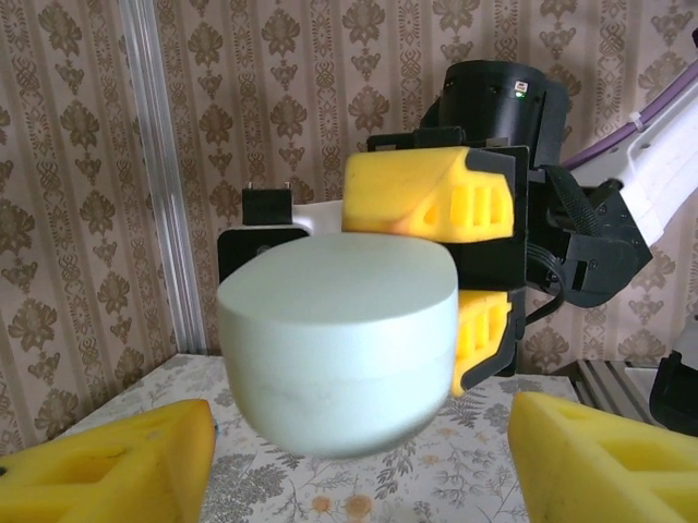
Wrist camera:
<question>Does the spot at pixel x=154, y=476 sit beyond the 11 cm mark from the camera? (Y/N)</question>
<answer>N</answer>
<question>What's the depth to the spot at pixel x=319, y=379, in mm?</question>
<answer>62 mm</answer>
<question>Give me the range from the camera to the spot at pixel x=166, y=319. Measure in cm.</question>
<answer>83.0 cm</answer>
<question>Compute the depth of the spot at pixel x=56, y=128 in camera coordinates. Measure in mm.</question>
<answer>608 mm</answer>
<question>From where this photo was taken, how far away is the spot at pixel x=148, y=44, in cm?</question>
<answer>74.1 cm</answer>
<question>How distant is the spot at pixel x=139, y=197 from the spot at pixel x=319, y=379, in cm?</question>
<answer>81.1 cm</answer>
